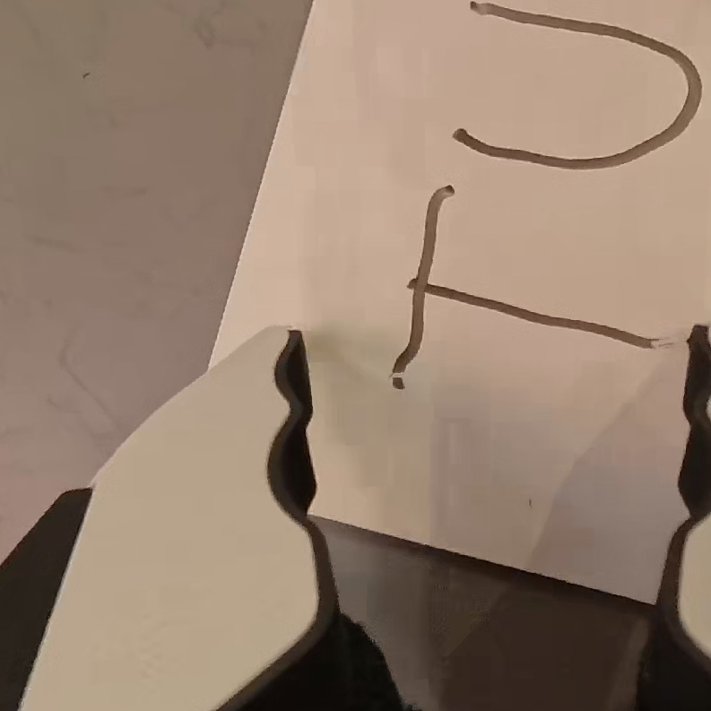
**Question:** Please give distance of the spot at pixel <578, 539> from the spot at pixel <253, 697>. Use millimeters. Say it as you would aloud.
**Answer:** eighty-six millimetres

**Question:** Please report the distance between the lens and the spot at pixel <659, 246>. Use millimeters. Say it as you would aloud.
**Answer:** one hundred thirty-seven millimetres

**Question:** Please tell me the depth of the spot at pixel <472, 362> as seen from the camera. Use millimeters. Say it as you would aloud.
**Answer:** one hundred forty-three millimetres

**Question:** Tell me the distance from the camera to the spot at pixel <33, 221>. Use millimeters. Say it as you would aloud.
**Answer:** one hundred sixty-seven millimetres

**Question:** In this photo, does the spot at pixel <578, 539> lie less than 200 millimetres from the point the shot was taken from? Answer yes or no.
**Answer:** yes

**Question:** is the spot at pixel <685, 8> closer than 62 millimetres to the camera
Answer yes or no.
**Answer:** no

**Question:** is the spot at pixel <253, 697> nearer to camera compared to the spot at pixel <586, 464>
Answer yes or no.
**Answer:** yes

